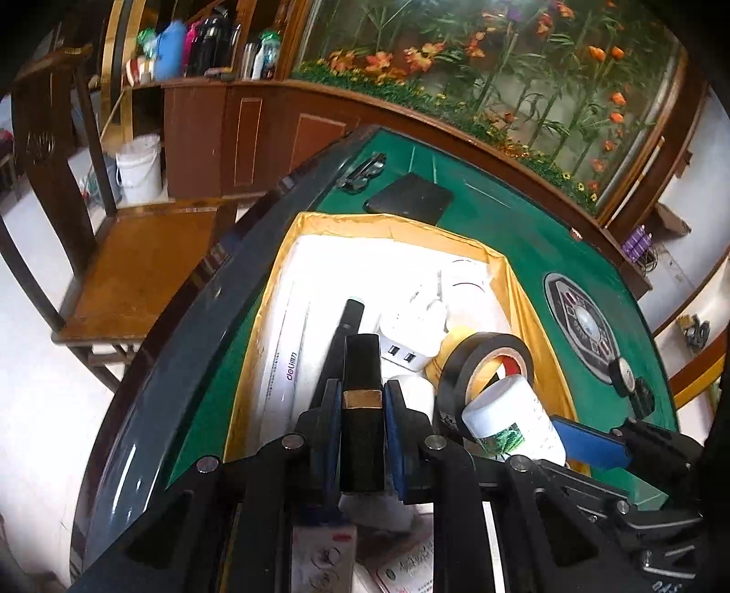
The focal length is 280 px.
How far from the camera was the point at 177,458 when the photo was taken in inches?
3.95

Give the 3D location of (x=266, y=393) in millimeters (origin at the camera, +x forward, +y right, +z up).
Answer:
(133, -48, -41)

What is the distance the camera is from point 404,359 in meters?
0.156

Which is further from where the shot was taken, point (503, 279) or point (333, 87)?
point (333, 87)

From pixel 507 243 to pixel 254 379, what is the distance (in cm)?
35.0

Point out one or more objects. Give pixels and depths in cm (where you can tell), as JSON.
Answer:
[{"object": "wooden chair", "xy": [137, 256], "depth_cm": 44.6}, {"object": "white USB charger", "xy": [411, 329], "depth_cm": 15.8}, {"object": "black case", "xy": [411, 199], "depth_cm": 30.6}, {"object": "yellow-rimmed white tray", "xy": [516, 292], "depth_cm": 20.4}, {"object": "gold band", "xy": [362, 402]}, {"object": "round emblem", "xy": [584, 324], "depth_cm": 28.9}]

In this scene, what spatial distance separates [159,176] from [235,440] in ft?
5.520

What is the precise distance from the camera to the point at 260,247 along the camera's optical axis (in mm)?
196

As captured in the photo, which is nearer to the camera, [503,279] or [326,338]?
[326,338]

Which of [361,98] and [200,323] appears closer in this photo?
[200,323]

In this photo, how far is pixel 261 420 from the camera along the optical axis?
123mm

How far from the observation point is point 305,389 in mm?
141

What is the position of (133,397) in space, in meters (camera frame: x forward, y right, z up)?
(0.107, -0.120, -0.045)

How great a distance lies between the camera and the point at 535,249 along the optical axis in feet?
1.200

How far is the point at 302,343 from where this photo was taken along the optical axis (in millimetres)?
159

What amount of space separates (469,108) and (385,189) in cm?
106.1

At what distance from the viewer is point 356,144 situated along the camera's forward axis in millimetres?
390

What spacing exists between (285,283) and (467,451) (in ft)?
0.496
